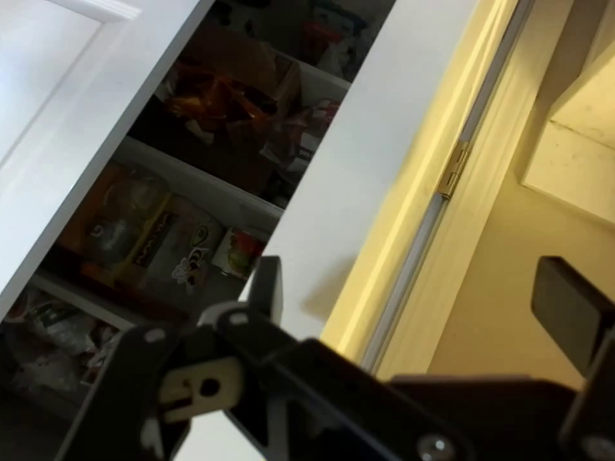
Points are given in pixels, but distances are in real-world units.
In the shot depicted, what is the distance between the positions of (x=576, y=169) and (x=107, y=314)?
90.5cm

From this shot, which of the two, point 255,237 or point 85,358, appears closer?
point 85,358

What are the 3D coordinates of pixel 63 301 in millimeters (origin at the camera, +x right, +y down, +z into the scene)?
(-520, 153, 1021)

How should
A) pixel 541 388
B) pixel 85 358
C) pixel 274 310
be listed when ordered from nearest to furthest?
pixel 541 388
pixel 274 310
pixel 85 358

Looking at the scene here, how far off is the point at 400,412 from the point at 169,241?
4.226 ft

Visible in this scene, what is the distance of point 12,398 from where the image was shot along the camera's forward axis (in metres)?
1.093

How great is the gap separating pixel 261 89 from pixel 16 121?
0.488m

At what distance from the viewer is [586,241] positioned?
674 millimetres

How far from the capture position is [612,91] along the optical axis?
0.609m

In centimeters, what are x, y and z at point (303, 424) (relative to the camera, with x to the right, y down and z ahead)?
(-0.1, 4.2, 10.2)

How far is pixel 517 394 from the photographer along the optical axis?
0.301 feet

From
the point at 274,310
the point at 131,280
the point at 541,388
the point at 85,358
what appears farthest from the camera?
the point at 131,280

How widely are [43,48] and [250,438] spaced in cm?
80.2

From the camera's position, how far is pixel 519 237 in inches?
26.93

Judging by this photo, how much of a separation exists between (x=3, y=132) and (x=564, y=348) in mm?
766

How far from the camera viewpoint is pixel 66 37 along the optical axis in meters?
0.734

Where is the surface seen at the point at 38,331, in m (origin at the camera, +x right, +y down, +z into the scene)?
(-0.575, 0.217, 1.027)

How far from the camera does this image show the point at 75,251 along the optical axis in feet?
3.770

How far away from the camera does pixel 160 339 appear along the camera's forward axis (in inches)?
4.17

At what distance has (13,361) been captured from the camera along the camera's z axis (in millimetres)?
1108

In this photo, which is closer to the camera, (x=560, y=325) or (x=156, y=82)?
(x=560, y=325)

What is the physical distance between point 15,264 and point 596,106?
2.652 feet

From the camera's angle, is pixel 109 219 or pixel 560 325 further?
pixel 109 219
